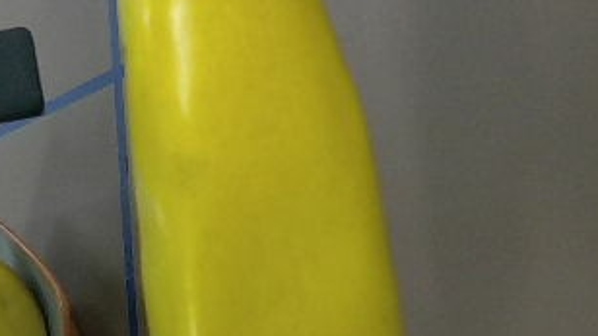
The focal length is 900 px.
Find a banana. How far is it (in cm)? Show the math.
Pixel: (270, 284)
Opposite edges: (139, 217), (377, 191)
Size in the image = √((377 - 139)² + (217 - 191)²) = 239 px
Actual size ≈ 3.4 cm
Distance = focal length · actual size / size in the image = 900 · 3.4 / 239 = 12.8 cm
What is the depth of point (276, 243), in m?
0.119
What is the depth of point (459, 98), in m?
0.398
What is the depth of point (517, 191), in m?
0.370
